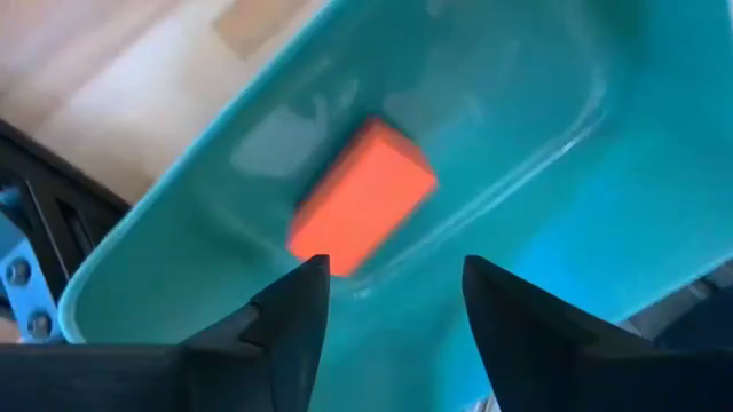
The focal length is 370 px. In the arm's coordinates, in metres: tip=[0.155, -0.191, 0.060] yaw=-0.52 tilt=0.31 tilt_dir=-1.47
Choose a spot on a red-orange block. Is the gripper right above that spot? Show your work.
Red-orange block: at (361, 197)
Going straight down, the gripper lands at: (376, 202)
Offset right in the picture ~ -0.006 m
Offset up in the picture ~ 0.002 m
Picture right, in the arm's axes = (cos(yaw), sin(yaw)) = (cos(-0.52), sin(-0.52)) = (0.868, -0.497)
Picture up, in the arm's axes = (-sin(yaw), cos(yaw)) = (0.497, 0.868)
Move = offset right * picture right + offset up * picture up = -0.006 * (0.868, -0.497) + 0.002 * (0.497, 0.868) = (-0.004, 0.005) m
New position = tip + move = (0.155, -0.191) + (-0.004, 0.005) = (0.151, -0.186) m
Distance to move = sqrt((-0.004)**2 + 0.005**2) = 0.006 m
Lined up (within 0.02 m)? 0.006 < 0.02, so yes
